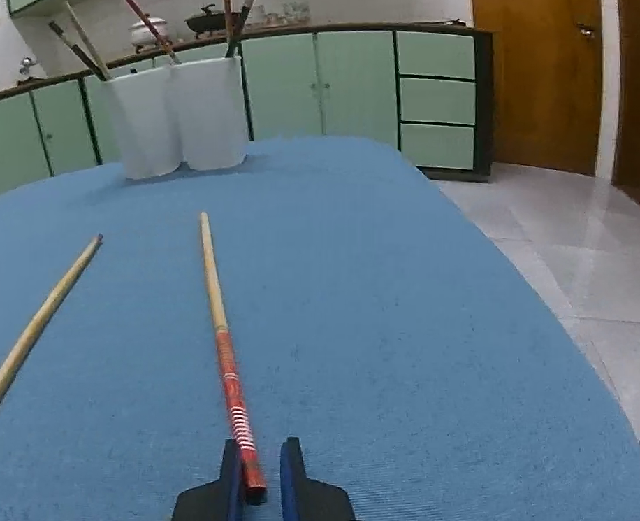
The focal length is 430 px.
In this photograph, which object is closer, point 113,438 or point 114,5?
point 113,438

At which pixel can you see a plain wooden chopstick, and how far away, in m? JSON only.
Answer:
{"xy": [12, 364], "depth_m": 0.162}

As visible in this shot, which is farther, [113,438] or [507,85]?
[507,85]

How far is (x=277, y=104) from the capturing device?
6.681ft

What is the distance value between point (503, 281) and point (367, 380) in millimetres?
111

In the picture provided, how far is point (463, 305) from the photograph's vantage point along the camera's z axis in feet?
0.66

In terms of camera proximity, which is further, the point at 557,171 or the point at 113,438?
the point at 557,171

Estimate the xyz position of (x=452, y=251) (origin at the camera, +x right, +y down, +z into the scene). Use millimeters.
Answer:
(80, -7, 251)

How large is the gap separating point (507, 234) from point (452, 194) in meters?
0.45

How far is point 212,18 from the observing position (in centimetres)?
201.4

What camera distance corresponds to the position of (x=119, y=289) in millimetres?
226

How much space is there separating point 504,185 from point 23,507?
7.493 ft

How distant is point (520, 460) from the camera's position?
0.12 meters

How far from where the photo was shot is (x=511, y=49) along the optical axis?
2.20 metres

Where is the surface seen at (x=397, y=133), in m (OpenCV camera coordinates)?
(0.387, -0.632, 2.035)

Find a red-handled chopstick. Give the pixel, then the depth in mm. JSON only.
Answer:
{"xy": [226, 348], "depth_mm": 168}

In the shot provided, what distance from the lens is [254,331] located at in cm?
18.5

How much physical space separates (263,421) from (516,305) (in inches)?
5.42

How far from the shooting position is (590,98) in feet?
7.33

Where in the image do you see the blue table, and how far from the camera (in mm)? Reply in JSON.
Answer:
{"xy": [400, 320], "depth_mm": 190}
